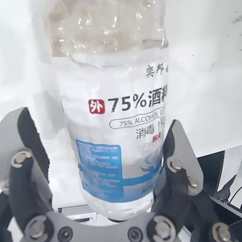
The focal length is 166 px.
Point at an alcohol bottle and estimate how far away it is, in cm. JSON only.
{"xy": [109, 72], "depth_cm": 6.6}
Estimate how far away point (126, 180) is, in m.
0.095
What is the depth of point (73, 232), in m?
0.059
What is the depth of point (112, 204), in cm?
10.6
